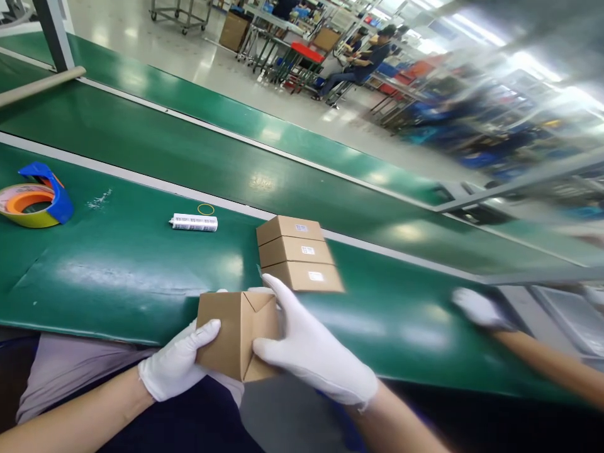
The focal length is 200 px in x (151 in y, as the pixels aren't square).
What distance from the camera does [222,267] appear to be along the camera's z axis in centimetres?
40.2

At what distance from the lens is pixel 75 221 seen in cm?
24.4

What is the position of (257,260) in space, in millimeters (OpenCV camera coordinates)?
(-101, 110, 475)

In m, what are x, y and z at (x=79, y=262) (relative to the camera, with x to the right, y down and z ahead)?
(-0.365, 0.087, 0.222)

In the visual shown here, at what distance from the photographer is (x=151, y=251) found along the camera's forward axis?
31.4 centimetres

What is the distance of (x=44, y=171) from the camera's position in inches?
7.64

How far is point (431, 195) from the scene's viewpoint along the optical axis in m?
1.76

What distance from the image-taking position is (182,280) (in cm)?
33.2

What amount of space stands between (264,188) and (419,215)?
2.881 feet

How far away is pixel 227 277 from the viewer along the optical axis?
0.40m

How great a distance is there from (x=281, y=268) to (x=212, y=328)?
0.20 m

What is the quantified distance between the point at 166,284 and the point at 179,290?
0.102ft

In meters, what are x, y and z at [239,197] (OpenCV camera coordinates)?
(-0.174, -0.113, 0.562)

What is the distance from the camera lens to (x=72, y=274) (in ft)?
0.69

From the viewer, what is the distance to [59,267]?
0.657 feet

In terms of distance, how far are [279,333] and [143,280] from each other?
0.25 m

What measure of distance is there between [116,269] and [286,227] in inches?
14.06

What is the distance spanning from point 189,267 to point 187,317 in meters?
0.12
